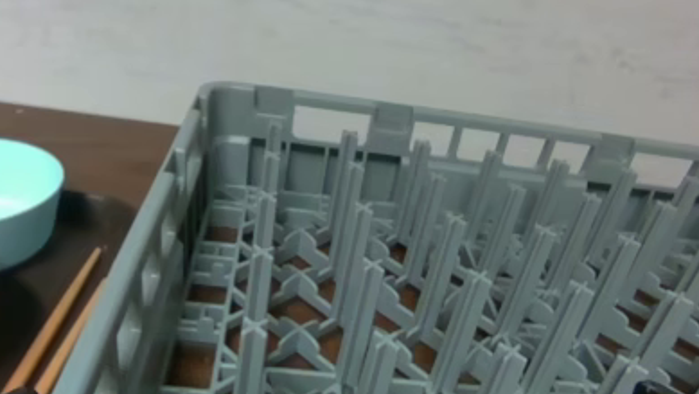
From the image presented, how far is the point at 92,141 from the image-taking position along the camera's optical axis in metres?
0.55

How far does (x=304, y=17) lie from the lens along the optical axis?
0.56 m

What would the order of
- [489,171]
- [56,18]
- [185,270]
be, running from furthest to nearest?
[56,18] → [489,171] → [185,270]

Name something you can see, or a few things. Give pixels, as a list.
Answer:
- grey rack (475, 263)

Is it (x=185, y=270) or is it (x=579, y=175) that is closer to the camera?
(x=185, y=270)

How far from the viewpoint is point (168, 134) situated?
1.939ft

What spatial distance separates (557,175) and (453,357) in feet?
0.63

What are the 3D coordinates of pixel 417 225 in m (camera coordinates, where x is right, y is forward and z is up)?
(0.050, 0.435, -0.022)

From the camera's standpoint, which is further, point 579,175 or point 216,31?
point 216,31

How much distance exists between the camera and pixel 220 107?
44.4cm

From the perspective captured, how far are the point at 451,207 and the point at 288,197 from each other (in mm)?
132

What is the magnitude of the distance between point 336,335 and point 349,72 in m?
0.32

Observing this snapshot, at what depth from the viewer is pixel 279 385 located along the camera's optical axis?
30.3 cm

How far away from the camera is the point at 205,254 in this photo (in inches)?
15.53

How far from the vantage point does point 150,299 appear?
9.97 inches

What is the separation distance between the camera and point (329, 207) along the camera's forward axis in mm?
462

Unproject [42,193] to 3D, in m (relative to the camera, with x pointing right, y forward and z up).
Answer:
(-0.215, 0.396, 0.003)

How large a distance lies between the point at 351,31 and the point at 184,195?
0.997ft
